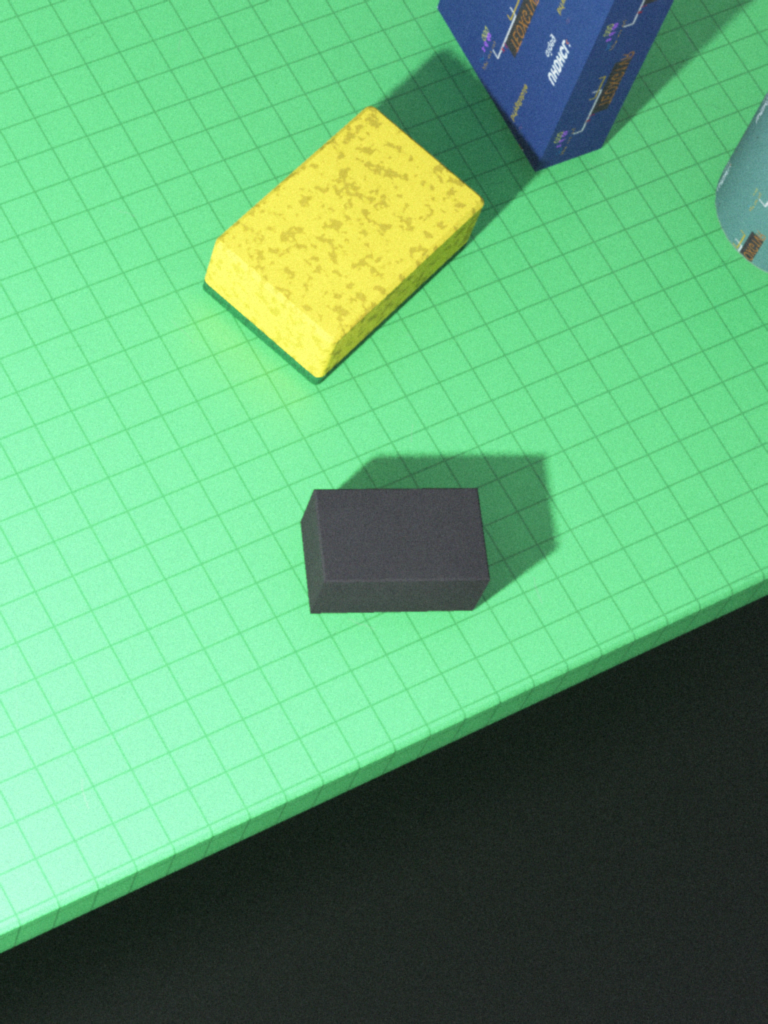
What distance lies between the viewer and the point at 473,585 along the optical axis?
1220 mm

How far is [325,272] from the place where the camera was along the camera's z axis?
4.118 feet

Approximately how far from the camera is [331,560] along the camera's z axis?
1.205 meters

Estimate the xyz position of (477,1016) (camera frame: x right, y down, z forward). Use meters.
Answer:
(0.059, 0.316, 1.871)

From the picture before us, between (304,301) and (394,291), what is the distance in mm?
42

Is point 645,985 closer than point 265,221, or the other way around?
point 265,221

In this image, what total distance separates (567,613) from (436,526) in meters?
0.074

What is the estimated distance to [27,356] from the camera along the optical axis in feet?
4.115

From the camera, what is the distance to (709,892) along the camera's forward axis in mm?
1941

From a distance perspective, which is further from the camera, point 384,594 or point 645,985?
point 645,985

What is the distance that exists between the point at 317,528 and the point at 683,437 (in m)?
0.186

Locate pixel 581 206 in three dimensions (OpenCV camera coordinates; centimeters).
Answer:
(8.9, -13.8, 134.5)

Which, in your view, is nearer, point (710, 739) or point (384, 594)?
point (384, 594)

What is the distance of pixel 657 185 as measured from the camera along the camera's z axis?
1359 millimetres

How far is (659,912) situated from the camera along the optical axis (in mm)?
1927

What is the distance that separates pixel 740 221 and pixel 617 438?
0.120 m

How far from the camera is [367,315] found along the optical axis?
1.256 meters
